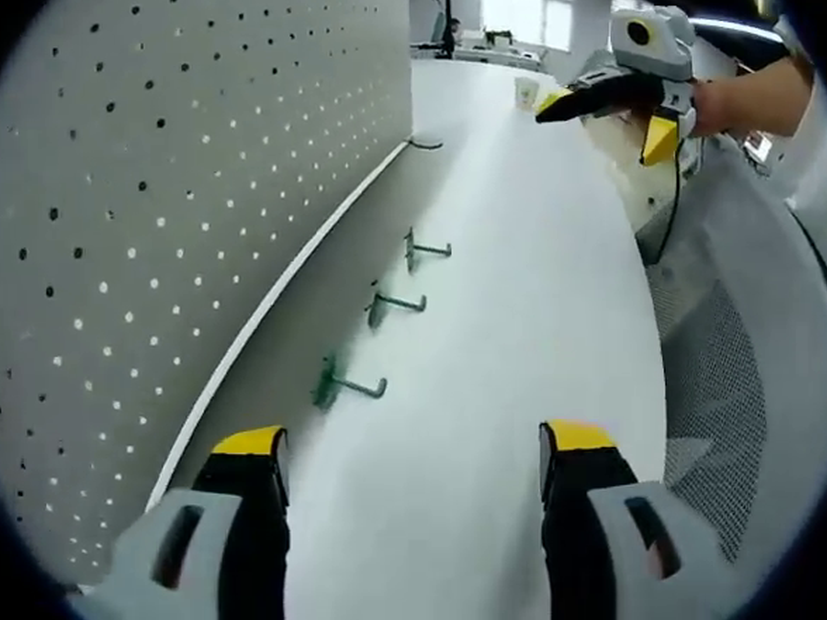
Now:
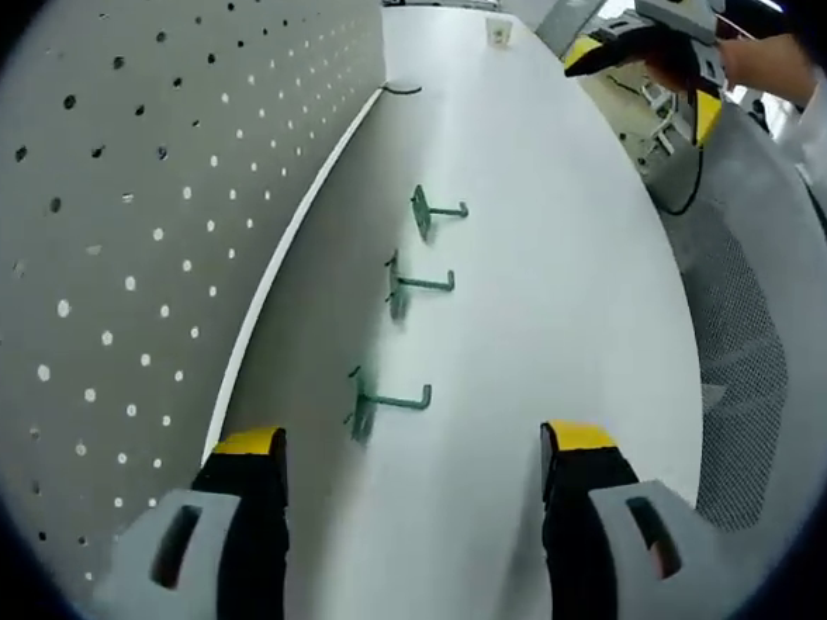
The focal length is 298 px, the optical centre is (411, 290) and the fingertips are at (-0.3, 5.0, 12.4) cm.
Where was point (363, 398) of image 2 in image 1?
[331, 379]
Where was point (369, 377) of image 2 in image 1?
[340, 364]
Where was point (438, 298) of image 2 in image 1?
[410, 315]
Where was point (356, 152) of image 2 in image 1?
[369, 199]
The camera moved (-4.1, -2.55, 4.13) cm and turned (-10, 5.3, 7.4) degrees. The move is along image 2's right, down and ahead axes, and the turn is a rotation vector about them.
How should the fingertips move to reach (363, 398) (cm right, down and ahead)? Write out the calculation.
Same point in image 1: (331, 379)
Lens distortion: small
With the camera's turn undone = (331, 379) rotated by (10, -5.3, -7.4) degrees = (313, 337)
Shift in y = 337 - 398 = -61 px
Pixels from centre = 337 - 290 = 47 px
Depth = (focal length * move down - pixels from centre * move ahead) / shift = (298 * (-2.55) - 47 * 4.13) / (-61) = (-759.9 - 194.11) / (-61) = -954.01 / (-61) = 15.6 cm
Right of the camera: about -2.6 cm
Down from the camera: about 6.0 cm
From the fingertips = (right, down, depth) - fingertips = (-2.6, 6.0, 15.6) - (-0.3, 5.0, 12.4) = (-2.3, 1.0, 3.2) cm
Between the fingers? no
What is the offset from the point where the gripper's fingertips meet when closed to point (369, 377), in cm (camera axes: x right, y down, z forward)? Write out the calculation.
Same point in image 1: (340, 364)
Lens distortion: small
With the camera's turn undone = (340, 364) rotated by (10, -5.3, -7.4) degrees = (320, 322)
Shift in y = 322 - 377 = -55 px
Pixels from centre = 322 - 290 = 32 px
Depth = (focal length * move down - pixels from centre * move ahead) / shift = (298 * (-2.55) - 32 * 4.13) / (-55) = (-759.9 - 132.16) / (-55) = -892.06 / (-55) = 16.2 cm
Right of the camera: about -2.4 cm
Down from the camera: about 4.9 cm
From the fingertips = (right, down, depth) - fingertips = (-2.4, 4.9, 16.2) - (-0.3, 5.0, 12.4) = (-2.1, -0.1, 3.8) cm
Between the fingers? no
